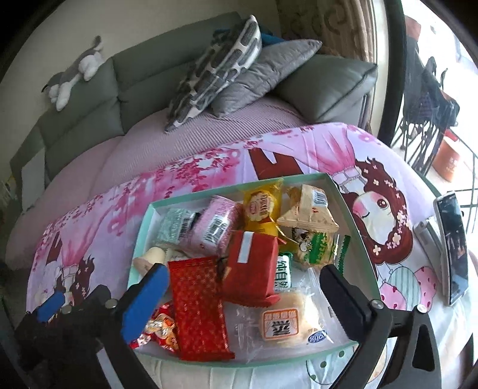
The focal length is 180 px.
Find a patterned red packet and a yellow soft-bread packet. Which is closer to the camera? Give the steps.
Patterned red packet: at (203, 340), depth ≈ 15.6 cm
Yellow soft-bread packet: at (263, 201), depth ≈ 21.6 cm
Depths: 15.6 < 21.6
Answer: patterned red packet
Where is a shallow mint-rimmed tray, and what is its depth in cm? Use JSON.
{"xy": [359, 273], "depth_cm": 17.8}
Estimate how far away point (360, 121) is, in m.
0.467
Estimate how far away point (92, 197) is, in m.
0.444
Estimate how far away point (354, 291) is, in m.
0.071
